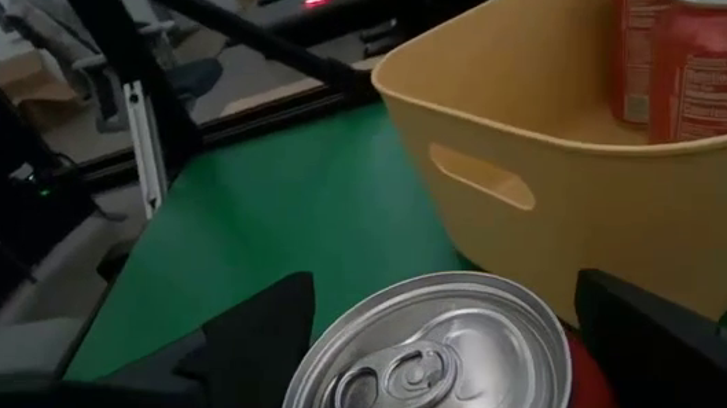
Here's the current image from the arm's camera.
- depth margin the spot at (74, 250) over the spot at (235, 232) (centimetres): 192.6
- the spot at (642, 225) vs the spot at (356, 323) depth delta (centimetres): 3.8
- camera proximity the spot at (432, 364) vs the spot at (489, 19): spot at (432, 364)
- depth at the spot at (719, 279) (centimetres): 15.0
